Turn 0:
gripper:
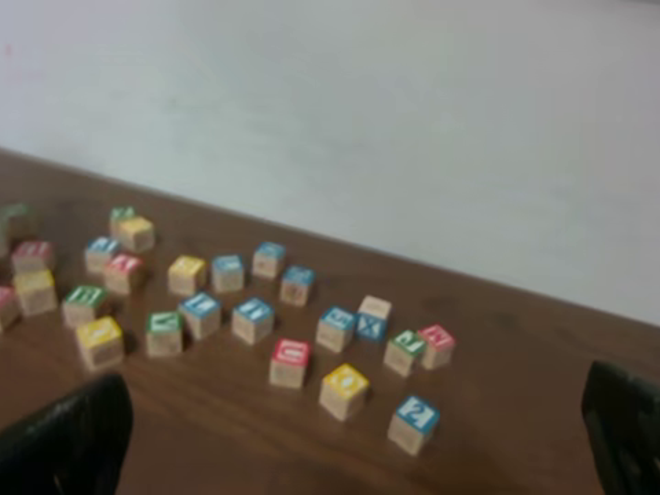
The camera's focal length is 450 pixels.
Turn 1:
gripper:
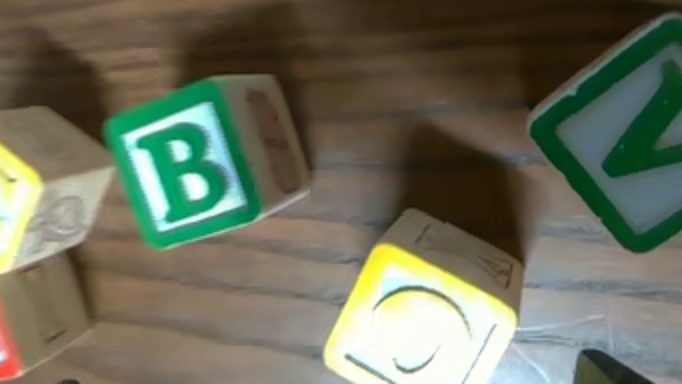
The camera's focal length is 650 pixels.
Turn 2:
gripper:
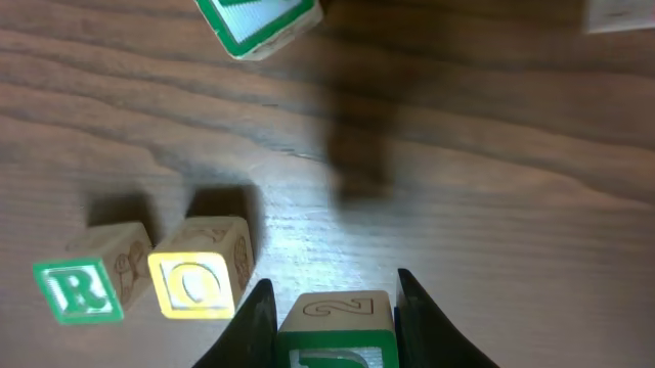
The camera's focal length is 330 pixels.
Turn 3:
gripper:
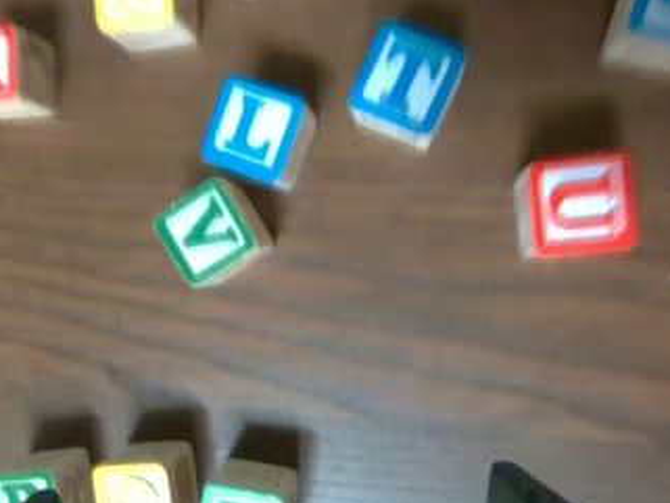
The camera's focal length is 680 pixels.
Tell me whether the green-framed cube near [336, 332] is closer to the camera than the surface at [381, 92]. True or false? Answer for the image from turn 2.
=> true
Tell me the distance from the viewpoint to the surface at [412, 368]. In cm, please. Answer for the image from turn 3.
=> The camera is 25.9 cm from the surface at [412, 368].
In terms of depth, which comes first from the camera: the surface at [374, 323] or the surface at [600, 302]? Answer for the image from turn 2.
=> The surface at [374, 323] sits closer.
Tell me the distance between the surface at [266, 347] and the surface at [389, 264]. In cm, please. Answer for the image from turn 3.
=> I get 5.8 cm.
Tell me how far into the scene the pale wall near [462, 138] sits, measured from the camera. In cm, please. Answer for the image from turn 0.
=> It's roughly 54.6 cm from the lens.
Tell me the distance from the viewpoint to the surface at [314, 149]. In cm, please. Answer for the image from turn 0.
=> Roughly 60.9 cm.
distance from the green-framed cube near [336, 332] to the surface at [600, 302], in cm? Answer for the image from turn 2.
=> Somewhere around 14.8 cm.
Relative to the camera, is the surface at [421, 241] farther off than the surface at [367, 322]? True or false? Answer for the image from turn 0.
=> true
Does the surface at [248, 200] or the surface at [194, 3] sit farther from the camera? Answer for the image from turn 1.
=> That would be the surface at [194, 3].
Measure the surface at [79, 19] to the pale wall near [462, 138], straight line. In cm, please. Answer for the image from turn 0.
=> 54.7 cm
